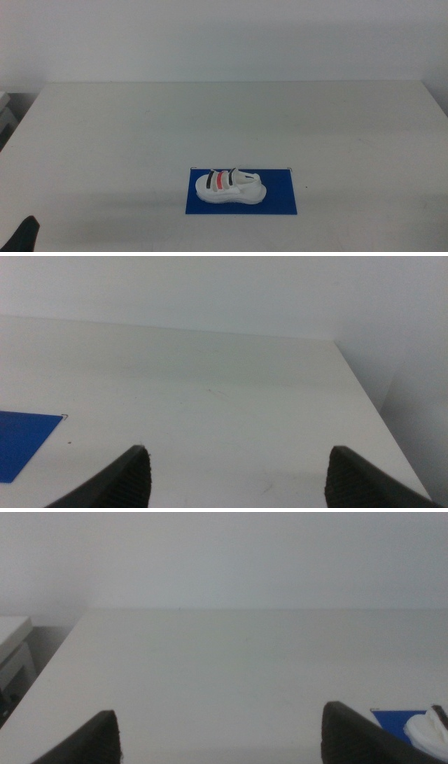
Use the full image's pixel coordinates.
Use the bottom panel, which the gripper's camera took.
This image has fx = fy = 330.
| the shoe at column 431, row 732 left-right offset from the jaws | 22.0cm right. |
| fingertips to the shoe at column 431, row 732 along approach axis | 18.5cm. |
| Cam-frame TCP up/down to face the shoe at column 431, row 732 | Down. |
